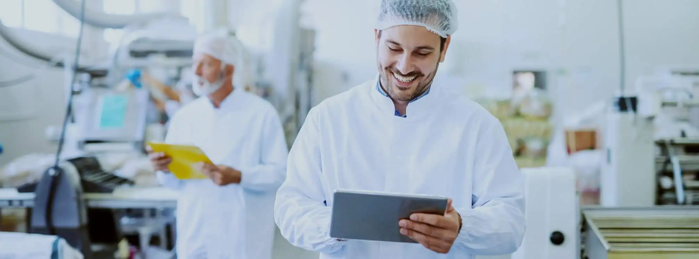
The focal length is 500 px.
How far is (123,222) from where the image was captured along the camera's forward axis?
8.63 ft

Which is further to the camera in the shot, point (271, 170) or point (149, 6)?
point (149, 6)

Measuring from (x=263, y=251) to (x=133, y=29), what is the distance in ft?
6.14

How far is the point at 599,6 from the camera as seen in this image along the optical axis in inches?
199

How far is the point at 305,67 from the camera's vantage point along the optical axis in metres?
3.54

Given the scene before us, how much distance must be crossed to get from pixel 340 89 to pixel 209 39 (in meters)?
3.73

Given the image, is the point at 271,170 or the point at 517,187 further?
the point at 271,170

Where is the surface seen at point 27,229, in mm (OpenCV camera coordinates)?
(-1365, 424, 2098)

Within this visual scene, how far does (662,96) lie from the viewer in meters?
2.43

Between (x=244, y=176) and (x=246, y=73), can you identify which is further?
(x=246, y=73)

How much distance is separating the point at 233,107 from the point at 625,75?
4573 mm

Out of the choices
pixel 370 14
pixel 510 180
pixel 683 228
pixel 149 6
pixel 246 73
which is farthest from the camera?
pixel 370 14

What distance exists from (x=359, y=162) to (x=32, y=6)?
182 cm

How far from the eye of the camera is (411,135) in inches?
43.3

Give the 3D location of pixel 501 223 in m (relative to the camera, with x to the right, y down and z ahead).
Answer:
(0.30, 0.19, 0.99)

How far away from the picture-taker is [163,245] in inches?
106

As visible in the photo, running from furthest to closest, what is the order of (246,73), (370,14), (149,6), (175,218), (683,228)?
(370,14), (149,6), (175,218), (246,73), (683,228)

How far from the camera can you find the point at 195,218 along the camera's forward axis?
1.72 m

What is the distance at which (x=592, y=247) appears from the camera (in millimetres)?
1524

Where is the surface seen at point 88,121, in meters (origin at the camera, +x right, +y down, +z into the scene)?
(-1.38, -0.04, 2.62)

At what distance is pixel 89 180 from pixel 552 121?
4.22 meters

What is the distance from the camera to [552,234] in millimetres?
1522

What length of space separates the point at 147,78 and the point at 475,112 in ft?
7.39
